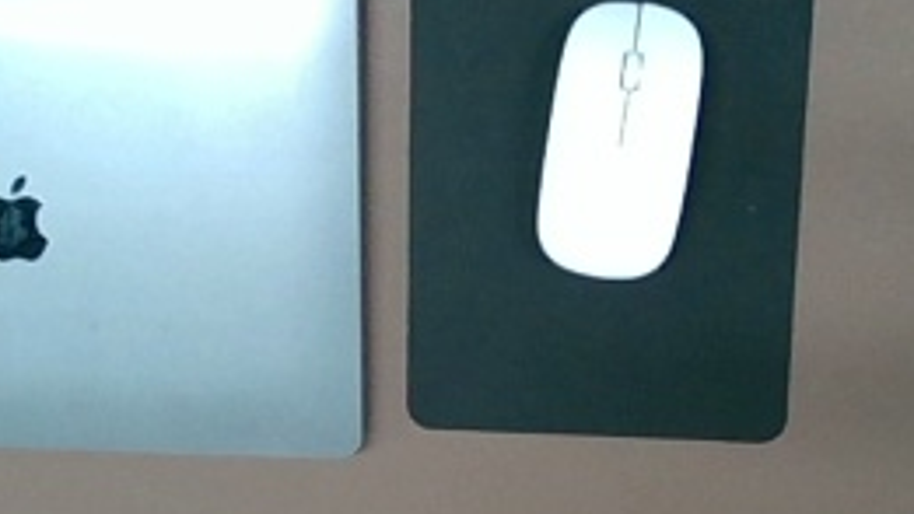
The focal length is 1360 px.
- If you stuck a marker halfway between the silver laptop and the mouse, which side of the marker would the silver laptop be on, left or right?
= left
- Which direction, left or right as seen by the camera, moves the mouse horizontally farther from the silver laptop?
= right
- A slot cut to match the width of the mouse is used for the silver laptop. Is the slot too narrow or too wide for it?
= too narrow
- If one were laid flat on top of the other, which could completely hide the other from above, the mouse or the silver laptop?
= the silver laptop
